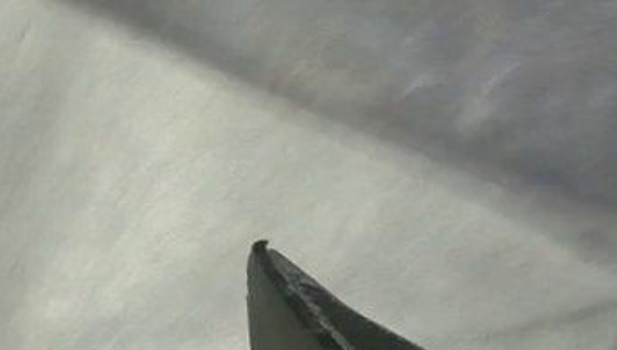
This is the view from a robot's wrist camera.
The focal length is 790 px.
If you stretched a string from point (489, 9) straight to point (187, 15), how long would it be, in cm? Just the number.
9.2
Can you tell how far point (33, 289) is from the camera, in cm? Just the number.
27.7
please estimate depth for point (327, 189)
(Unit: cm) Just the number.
24.4
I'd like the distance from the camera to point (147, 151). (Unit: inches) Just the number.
10.3
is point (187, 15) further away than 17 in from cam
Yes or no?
no
